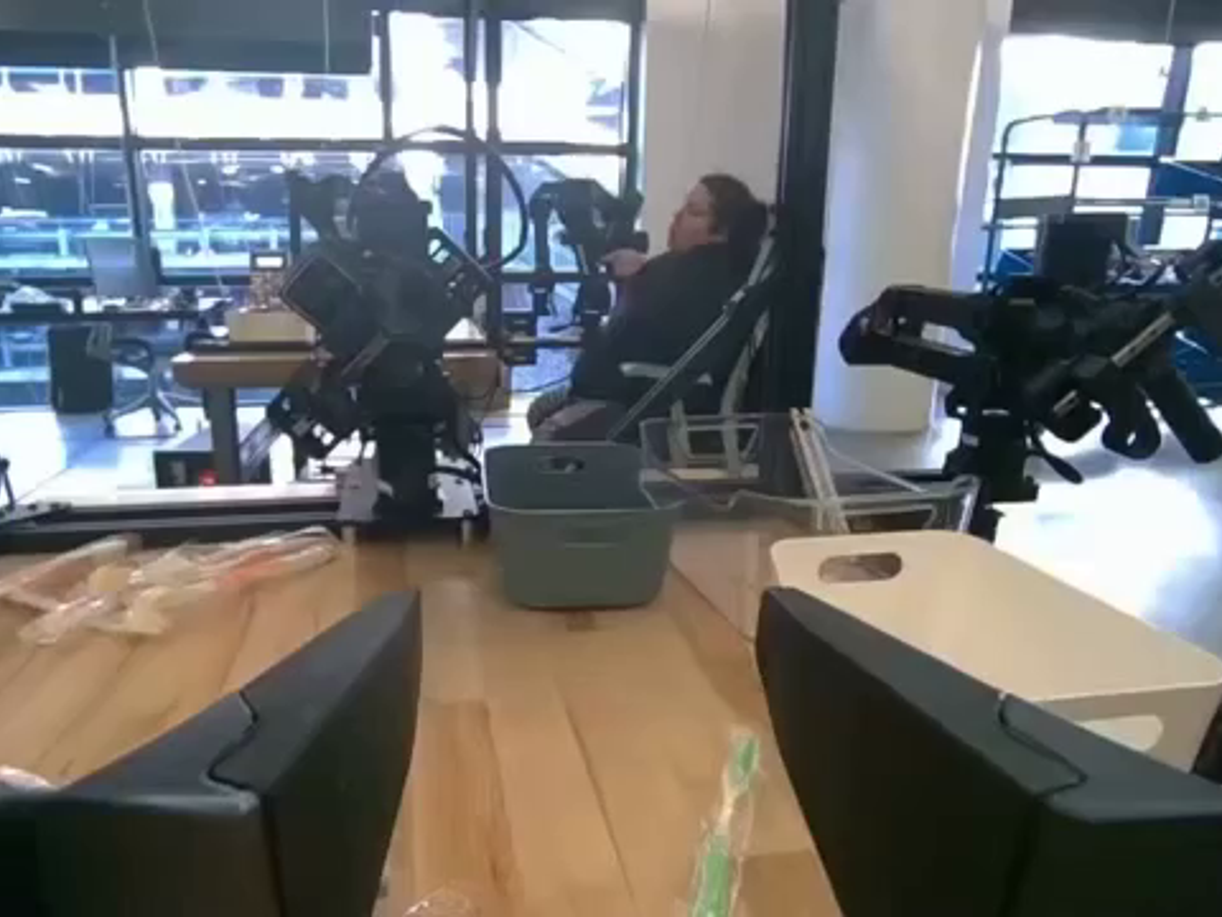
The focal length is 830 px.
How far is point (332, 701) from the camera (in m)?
0.071
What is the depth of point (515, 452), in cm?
75.0
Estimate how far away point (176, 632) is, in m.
0.569
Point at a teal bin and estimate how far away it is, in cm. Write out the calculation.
Location: (579, 523)
Endpoints: (492, 526), (670, 526)
Size in the image = 670 - 492 = 178 px
Physical size: about 12.6 cm
Distance from the camera = focal length * physical size / size in the image = 830 * 12.6 / 178 = 58.8 cm
